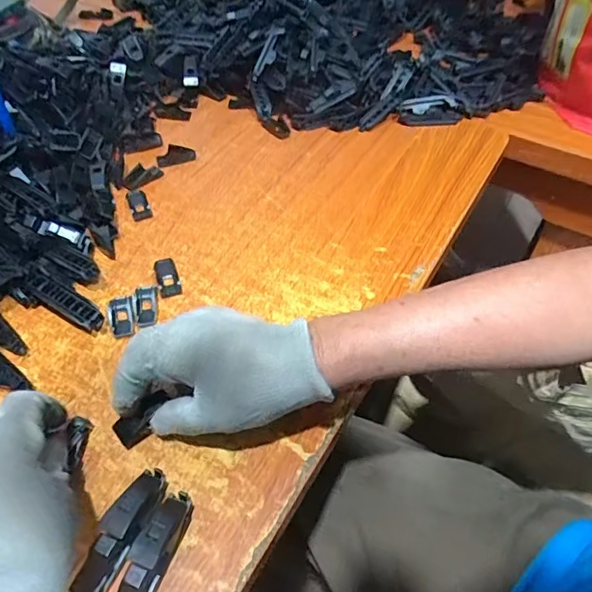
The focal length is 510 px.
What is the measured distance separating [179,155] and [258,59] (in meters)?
0.17

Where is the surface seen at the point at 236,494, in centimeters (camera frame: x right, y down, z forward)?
(-3.8, 12.8, 32.8)

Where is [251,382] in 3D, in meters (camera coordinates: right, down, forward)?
(-0.027, 0.052, 0.309)

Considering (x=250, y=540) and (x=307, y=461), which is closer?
(x=250, y=540)

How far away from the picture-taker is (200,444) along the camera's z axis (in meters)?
0.35

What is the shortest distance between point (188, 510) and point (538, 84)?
0.64 metres

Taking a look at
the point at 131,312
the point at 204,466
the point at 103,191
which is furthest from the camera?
the point at 103,191

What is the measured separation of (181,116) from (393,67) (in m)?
0.26

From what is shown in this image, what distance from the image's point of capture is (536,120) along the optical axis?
0.62m

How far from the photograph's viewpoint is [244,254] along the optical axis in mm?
465

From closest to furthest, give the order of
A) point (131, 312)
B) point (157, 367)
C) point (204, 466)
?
point (157, 367)
point (204, 466)
point (131, 312)

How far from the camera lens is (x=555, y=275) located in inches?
12.57

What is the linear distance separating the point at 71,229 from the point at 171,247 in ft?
0.29

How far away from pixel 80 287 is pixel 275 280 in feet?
0.55

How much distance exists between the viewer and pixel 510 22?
29.59 inches

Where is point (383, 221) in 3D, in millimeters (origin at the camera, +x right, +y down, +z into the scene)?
(84, -72, 492)

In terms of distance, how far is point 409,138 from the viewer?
58.6 cm

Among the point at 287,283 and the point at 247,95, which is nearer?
the point at 287,283

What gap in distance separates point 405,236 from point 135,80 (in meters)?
0.38

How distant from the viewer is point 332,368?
312mm

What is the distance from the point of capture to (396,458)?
45.8cm

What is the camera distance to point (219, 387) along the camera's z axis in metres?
0.31

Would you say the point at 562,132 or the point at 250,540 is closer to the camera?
the point at 250,540
